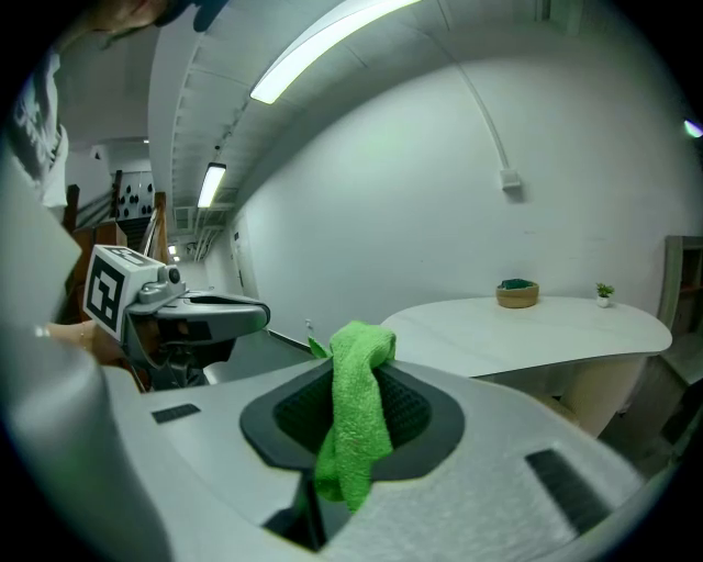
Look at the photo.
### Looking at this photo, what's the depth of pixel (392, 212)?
Looks like 97.1 centimeters.

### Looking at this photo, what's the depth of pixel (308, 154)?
Looks like 129.8 centimeters.

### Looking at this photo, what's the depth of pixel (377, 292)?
Looks like 114.8 centimeters.

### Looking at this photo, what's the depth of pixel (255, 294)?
Looks like 257.5 centimeters.

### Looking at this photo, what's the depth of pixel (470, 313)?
Looks like 62.1 centimeters.

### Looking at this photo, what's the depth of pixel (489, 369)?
Looks like 30.9 centimeters.

